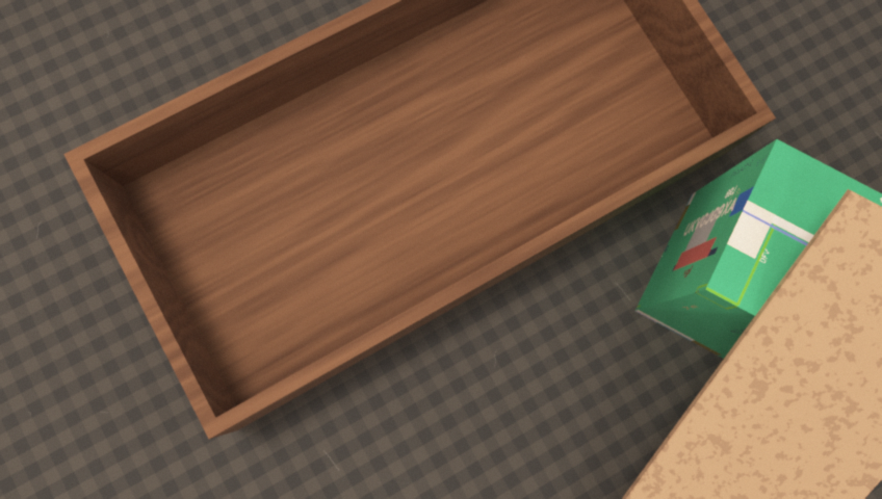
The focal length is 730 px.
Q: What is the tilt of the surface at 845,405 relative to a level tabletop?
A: 31 degrees.
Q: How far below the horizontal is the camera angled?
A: 80 degrees.
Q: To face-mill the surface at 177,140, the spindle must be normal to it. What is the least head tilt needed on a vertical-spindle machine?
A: 90 degrees.
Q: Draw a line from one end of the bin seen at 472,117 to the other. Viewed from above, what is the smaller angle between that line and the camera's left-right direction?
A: 30 degrees.
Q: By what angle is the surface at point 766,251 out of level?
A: 0 degrees.
